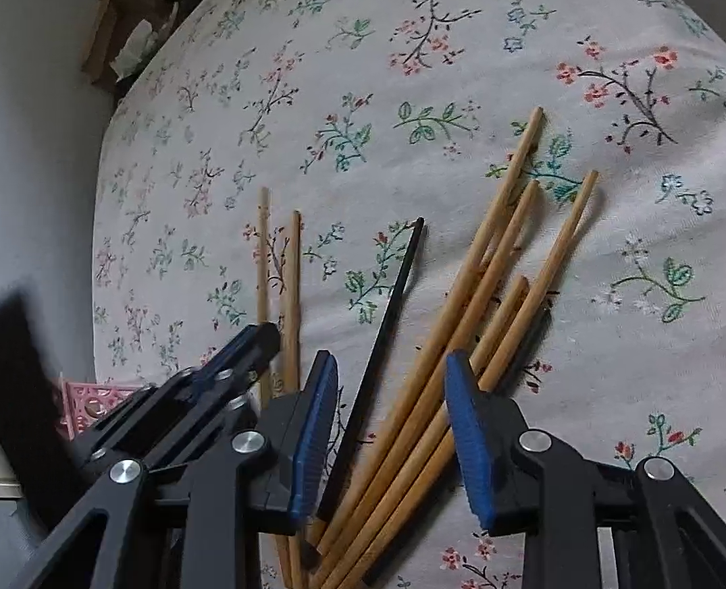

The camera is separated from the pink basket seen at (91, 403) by 0.219 m.
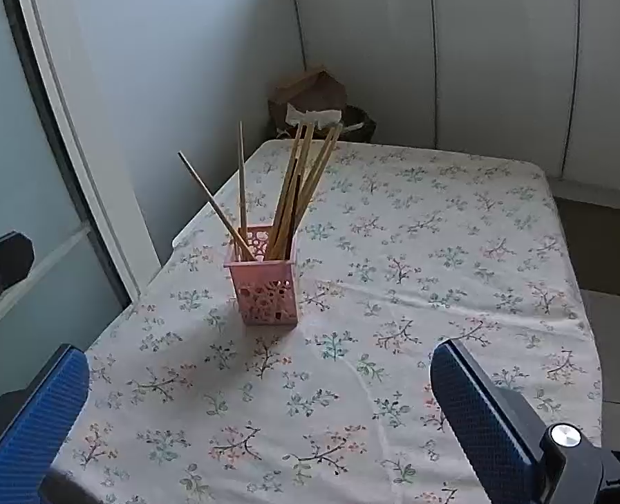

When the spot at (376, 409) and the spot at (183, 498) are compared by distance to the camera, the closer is the spot at (183, 498).
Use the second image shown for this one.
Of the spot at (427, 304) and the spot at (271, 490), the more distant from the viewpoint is the spot at (427, 304).
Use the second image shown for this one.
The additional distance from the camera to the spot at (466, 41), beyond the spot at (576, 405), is 0.608 m.
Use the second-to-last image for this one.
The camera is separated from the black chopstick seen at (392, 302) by 0.183 m.
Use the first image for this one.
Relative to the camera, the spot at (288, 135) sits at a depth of 0.239 m.
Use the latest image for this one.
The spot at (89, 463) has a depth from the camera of 0.356 m.
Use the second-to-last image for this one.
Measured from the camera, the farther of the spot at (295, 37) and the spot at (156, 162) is the spot at (156, 162).
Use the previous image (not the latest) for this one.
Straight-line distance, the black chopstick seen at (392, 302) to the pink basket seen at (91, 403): 0.201 m.
